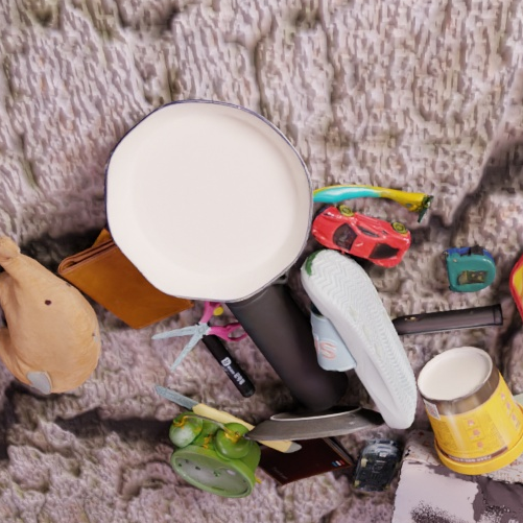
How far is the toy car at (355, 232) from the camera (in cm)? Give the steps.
Opposite edges: (313, 219), (407, 250)
Real size across the view ≈ 10.5 cm
Apparent size = sqrt((407 - 313)^2 + (250 - 219)^2) = 99 px
Focal length ≈ 960 px
Distance from the camera = focal length * real size / apparent size = 960 * 10.5 / 99 = 101.8 cm
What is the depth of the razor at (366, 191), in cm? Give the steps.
Opposite edges: (317, 189), (428, 209)
Real size across the view ≈ 11.6 cm
Apparent size = sqrt((428 - 317)^2 + (209 - 189)^2) = 113 px
Distance from the camera = focal length * real size / apparent size = 960 * 11.6 / 113 = 98.5 cm
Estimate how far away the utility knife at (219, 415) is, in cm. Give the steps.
Opposite edges: (155, 388), (296, 451)
Real size across the view ≈ 20.2 cm
Apparent size = sqrt((296 - 155)^2 + (451 - 388)^2) = 154 px
Distance from the camera = focal length * real size / apparent size = 960 * 20.2 / 154 = 125.9 cm
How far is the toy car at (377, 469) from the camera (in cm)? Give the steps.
Opposite edges: (377, 439), (377, 491)
Real size across the view ≈ 7.2 cm
Apparent size = 491 - 439 = 52 px
Distance from the camera = focal length * real size / apparent size = 960 * 7.2 / 52 = 132.9 cm
